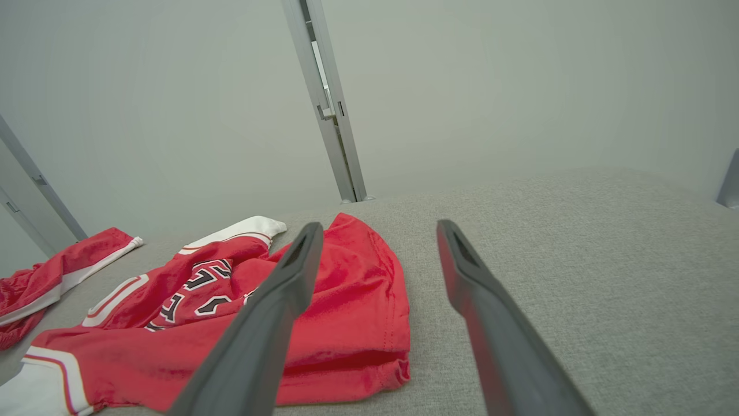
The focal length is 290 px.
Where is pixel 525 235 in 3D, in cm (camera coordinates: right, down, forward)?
(17.5, 3.3, 31.9)

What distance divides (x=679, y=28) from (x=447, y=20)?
48.7 cm

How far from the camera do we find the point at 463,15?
59.1cm

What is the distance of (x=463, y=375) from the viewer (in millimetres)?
201

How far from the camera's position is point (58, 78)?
0.74m

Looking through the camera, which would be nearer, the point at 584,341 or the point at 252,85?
the point at 584,341

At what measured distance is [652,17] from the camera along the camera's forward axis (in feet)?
1.81

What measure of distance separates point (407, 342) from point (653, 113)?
830mm

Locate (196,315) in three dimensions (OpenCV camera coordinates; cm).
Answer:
(-16.1, 10.2, 26.3)

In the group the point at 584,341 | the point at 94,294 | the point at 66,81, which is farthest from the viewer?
the point at 66,81

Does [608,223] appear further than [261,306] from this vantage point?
Yes

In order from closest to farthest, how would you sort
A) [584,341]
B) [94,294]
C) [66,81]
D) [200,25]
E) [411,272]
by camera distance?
[584,341], [411,272], [94,294], [200,25], [66,81]

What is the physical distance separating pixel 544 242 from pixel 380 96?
1.685 feet

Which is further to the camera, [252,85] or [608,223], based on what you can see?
[252,85]

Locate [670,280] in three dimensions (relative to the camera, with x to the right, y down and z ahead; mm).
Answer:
(257, 63, 232)

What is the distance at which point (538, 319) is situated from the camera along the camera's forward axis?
0.23 metres

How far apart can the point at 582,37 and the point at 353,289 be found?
717 millimetres

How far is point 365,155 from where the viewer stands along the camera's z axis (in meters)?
0.76

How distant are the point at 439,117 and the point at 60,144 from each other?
1.14 meters

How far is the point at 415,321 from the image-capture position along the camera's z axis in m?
0.25

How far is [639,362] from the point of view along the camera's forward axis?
18.3cm

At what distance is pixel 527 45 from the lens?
0.60m

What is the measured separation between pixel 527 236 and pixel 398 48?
0.51m
